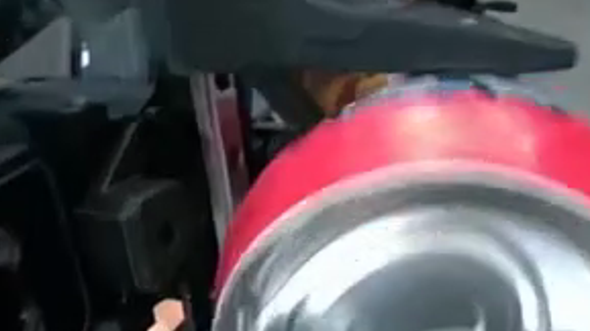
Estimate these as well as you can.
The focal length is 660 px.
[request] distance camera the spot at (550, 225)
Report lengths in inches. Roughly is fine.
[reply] About 3 in from the camera.
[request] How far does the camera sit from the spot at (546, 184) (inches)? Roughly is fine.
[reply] Close to 3 in.
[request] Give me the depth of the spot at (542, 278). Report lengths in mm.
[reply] Depth: 73 mm.
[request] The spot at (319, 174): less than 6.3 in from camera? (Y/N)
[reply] Y
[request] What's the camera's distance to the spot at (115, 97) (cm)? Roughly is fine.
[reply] Somewhere near 16 cm.
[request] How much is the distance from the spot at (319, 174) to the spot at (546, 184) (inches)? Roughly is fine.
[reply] I'd say 1 in.
